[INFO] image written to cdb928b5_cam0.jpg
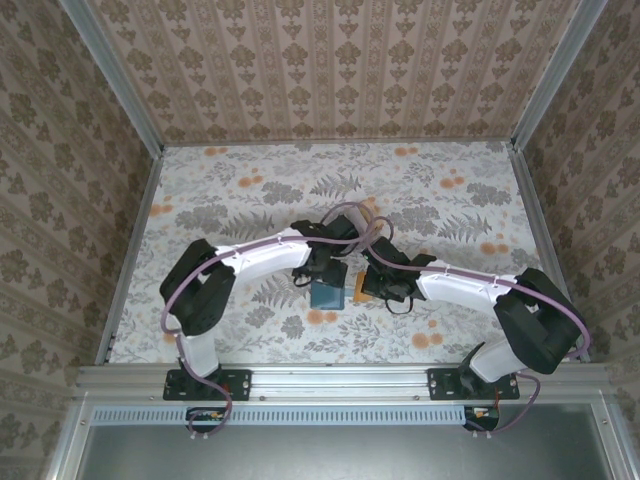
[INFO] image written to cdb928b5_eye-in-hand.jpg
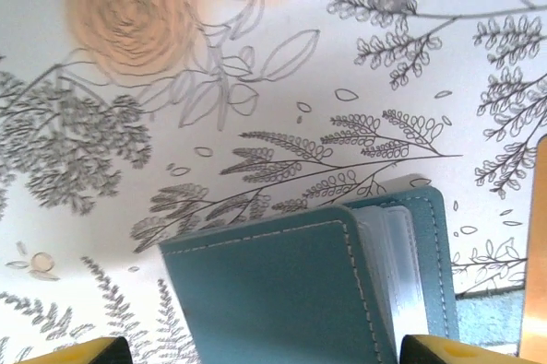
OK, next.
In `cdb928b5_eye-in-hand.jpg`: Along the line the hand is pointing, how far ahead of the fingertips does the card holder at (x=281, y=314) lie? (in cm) About 0.8 centimeters
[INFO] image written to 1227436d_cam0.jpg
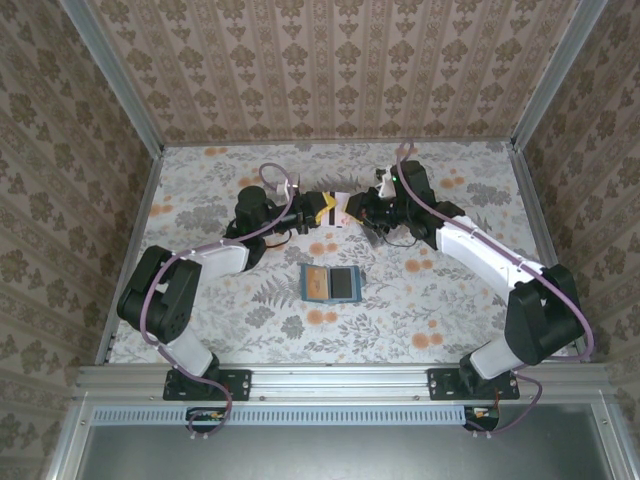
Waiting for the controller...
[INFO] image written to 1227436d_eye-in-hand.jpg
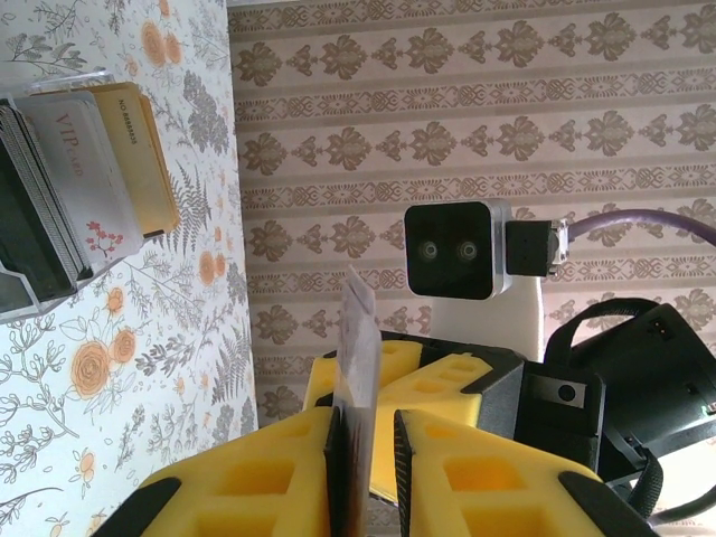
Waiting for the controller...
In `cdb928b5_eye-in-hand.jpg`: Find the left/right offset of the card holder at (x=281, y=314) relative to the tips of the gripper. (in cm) 0.5 centimeters right
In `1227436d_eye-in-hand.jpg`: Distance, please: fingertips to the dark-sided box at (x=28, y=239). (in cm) About 19.9 centimeters
